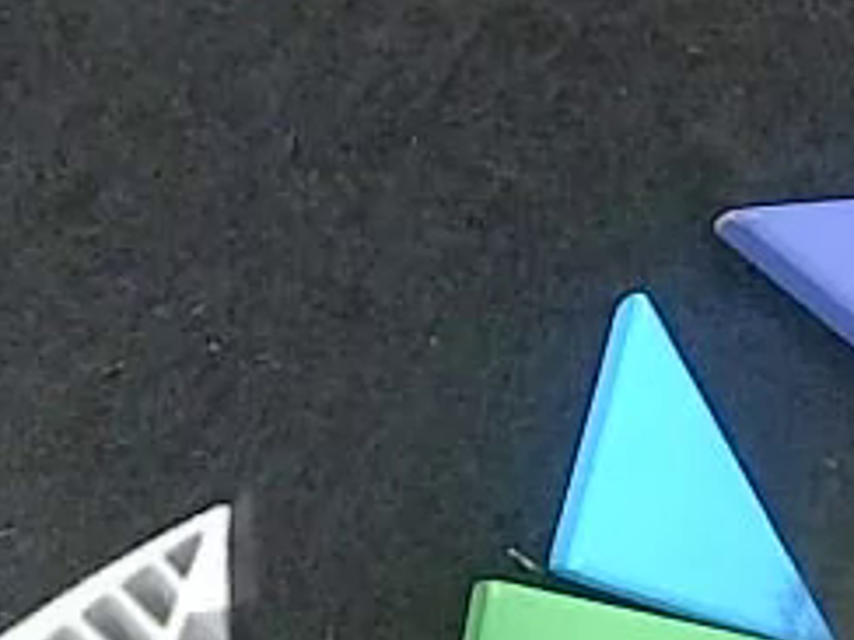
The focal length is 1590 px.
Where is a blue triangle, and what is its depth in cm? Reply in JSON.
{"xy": [666, 526], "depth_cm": 18.1}
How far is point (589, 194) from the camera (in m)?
0.196
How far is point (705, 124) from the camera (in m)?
0.201
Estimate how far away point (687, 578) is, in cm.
18.0
